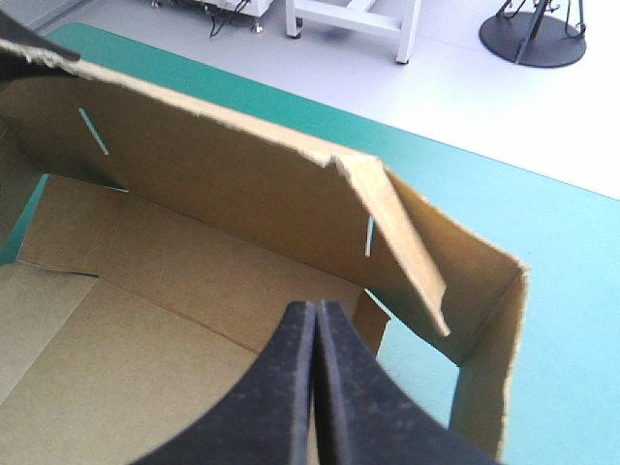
**What is the range offset of the spot at x=617, y=41 behind the spot at x=391, y=389? Answer in inches.**
approx. 75.2 in

**What's the front-to-back distance from the spot at x=353, y=367 to the spot at x=208, y=95, relative to the camera? Answer in inches.**
approx. 27.2 in

**From the camera, how far is the spot at x=534, y=294? Answer in inches.**
approx. 21.3 in

**Is distance camera to the spot at x=593, y=276 smaller than 30 in?**
yes

**distance camera the spot at x=618, y=210
Answer in inches.**
approx. 24.5 in

